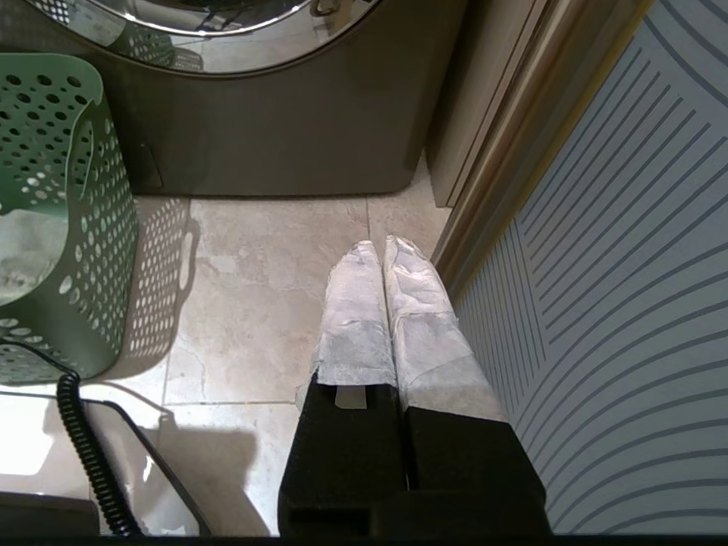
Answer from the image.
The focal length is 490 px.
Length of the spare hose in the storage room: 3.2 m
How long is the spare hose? The spare hose is 3.2 m long.
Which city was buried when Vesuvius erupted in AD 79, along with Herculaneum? Pompeii was buried in that eruption.
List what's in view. Laundry machine, green basket, pale cloth, tiled floor, striped surface, coiled cable, gripper fingers
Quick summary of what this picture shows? A gripper with white-wrapped fingers points down at a tiled floor in front of a front-loading laundry machine, with a green basket on the left and a striped surface on the right.
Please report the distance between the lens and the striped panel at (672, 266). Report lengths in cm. Roughly 23.8 cm
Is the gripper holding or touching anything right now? Nothing visible, fingers look empty
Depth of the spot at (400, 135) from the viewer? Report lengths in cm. Roughly 79.4 cm
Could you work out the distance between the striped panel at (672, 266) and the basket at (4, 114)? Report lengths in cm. Roughly 82.6 cm
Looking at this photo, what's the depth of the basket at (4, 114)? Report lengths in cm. Roughly 67.1 cm
